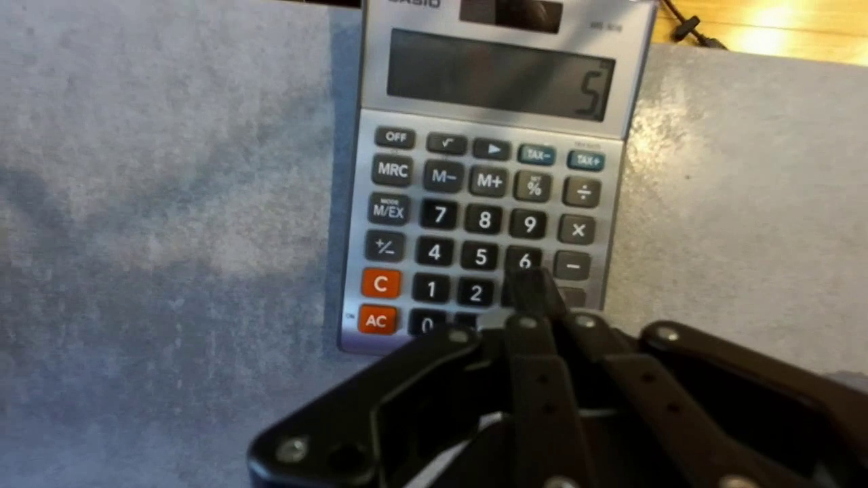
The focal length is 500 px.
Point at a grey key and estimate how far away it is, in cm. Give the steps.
Position in the image: (489, 177)
Edges: (470, 179), (506, 183)
Apparent size = √((506 - 470)² + (183 - 179)²) = 36 px
True size ≈ 1.4 cm
Distance = focal length · true size / apparent size = 500 · 1.4 / 36 = 19.4 cm
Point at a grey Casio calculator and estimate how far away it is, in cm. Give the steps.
Position in the image: (498, 78)
Edges: (354, 165), (618, 185)
Apparent size = √((618 - 354)² + (185 - 165)²) = 265 px
True size ≈ 10.1 cm
Distance = focal length · true size / apparent size = 500 · 10.1 / 265 = 19.1 cm
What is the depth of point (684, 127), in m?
0.21
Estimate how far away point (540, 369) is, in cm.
9.9
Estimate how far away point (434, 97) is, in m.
0.18
